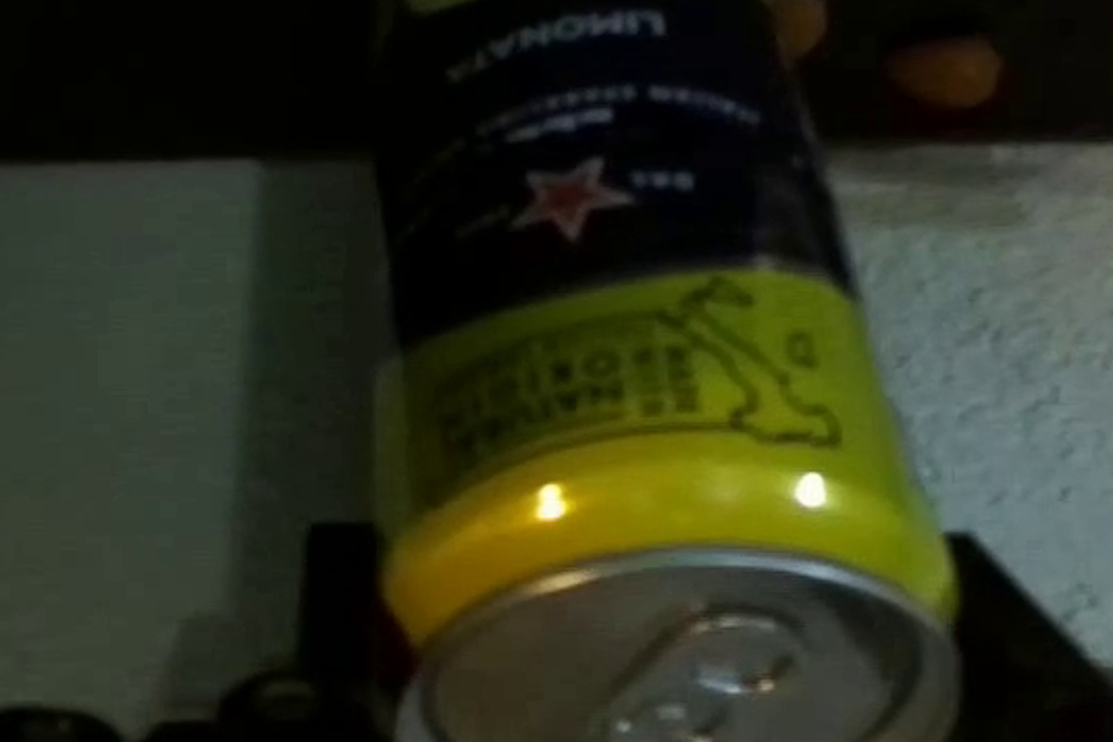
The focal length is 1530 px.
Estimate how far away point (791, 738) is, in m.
0.146
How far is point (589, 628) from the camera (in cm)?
13.4
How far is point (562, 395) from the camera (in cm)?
13.8
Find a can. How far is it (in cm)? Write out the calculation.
Pixel: (625, 223)
Edge pixels: (378, 397), (845, 252)
Apparent size = sqrt((845 - 378)^2 + (397 - 252)^2) = 489 px
Actual size: about 5.0 cm
Distance = focal length * actual size / apparent size = 1530 * 5.0 / 489 = 15.6 cm
